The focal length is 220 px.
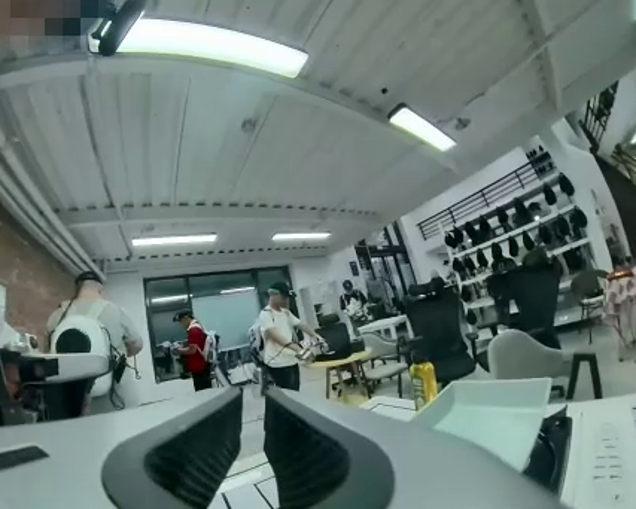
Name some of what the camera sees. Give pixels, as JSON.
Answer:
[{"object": "pan", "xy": [498, 430]}]

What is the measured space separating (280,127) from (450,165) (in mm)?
2752

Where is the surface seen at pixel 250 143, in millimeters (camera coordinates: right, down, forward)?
(-649, -1181, 2179)

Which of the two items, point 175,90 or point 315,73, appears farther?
point 315,73

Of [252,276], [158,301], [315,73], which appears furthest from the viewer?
[252,276]

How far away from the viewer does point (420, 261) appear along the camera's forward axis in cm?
591.0

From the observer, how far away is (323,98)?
67.60 inches

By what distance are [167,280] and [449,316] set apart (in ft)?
14.660

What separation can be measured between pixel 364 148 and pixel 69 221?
3.823 m

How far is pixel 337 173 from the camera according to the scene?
10.655 feet

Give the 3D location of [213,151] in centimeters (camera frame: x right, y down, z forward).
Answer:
(-102.3, -110.8, 206.9)

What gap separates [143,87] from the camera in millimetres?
1146

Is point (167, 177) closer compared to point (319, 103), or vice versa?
point (319, 103)

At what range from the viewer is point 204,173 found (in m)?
2.306

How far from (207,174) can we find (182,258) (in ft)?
7.806

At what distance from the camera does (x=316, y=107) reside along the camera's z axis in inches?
80.17

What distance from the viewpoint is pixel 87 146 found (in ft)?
4.075

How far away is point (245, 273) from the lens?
15.347 feet
